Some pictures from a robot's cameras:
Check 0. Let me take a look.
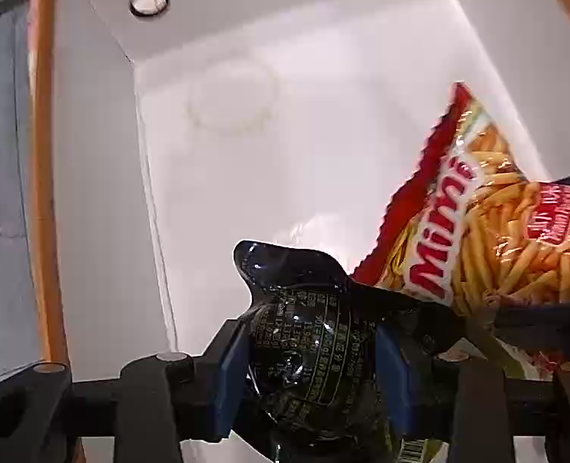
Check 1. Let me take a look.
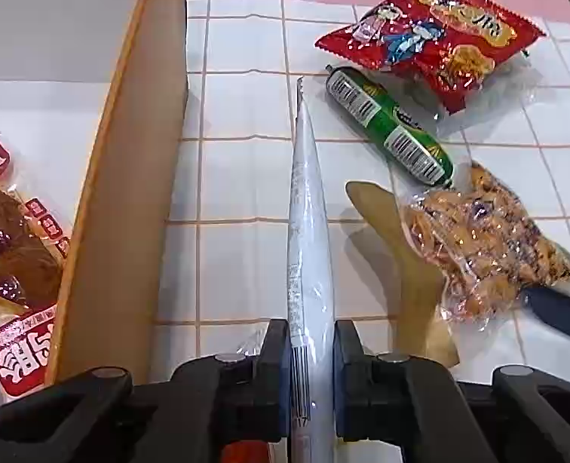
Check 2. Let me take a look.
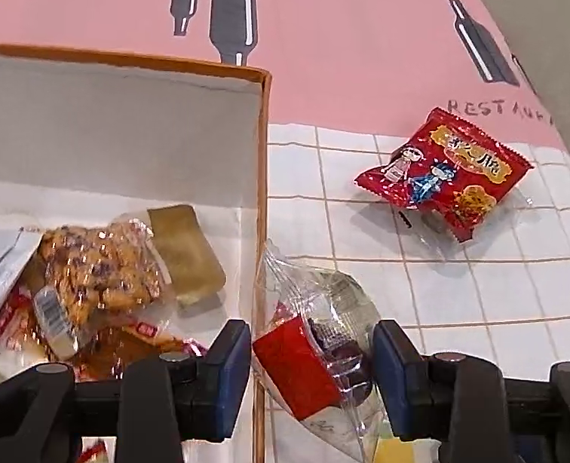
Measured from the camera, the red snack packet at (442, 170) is 36 cm away.
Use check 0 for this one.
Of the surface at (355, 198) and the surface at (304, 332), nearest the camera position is the surface at (304, 332).
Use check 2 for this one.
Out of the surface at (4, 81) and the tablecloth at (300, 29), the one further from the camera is the tablecloth at (300, 29).
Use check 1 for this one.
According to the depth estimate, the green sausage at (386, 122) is 27 cm from the camera.
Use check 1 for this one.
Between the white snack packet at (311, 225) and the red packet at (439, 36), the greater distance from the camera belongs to the red packet.
